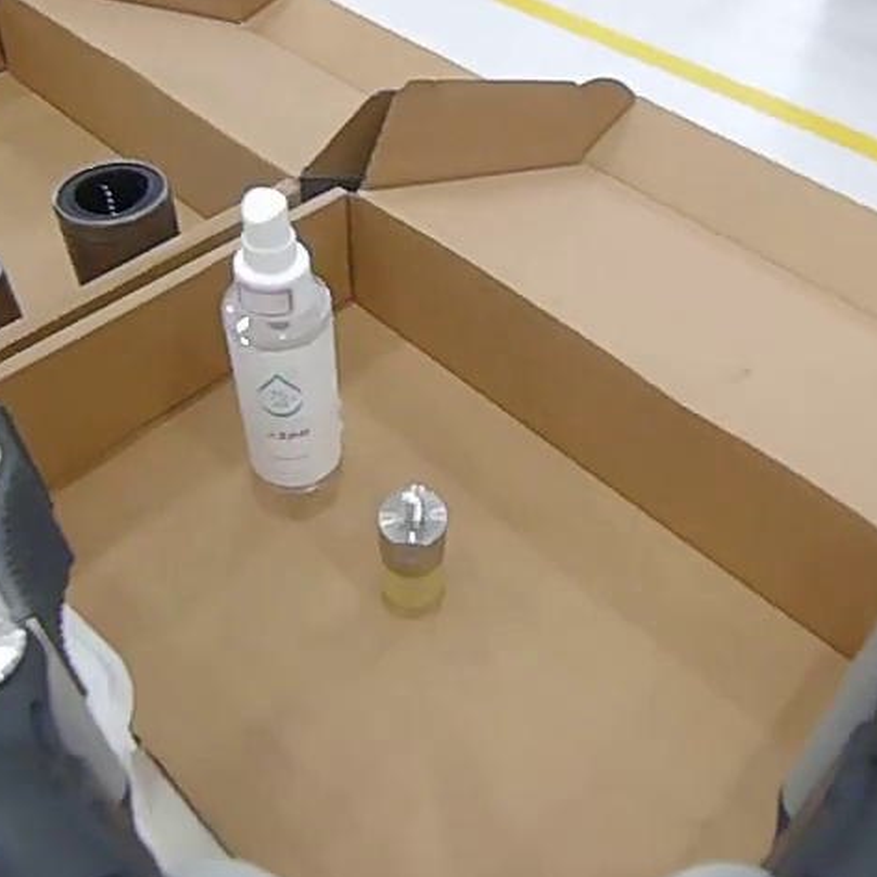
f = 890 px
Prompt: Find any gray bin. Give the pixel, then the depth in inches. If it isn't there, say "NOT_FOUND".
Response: NOT_FOUND

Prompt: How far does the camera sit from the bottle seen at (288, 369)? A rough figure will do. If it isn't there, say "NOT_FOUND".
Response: 13 in.

